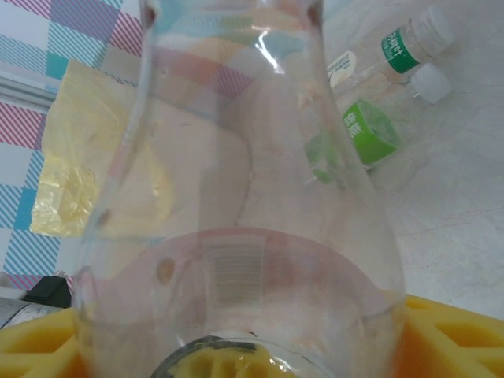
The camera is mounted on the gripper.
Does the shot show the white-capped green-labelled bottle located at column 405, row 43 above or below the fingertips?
above

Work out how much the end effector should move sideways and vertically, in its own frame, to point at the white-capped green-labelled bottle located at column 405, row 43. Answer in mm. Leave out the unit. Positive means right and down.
(+141, -69)

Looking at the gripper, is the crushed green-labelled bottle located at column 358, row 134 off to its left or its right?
right

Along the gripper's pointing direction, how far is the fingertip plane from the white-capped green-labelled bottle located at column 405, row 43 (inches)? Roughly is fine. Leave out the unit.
10

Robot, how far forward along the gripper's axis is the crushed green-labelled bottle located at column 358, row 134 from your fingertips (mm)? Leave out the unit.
218

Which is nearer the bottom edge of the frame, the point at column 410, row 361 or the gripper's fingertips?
the point at column 410, row 361

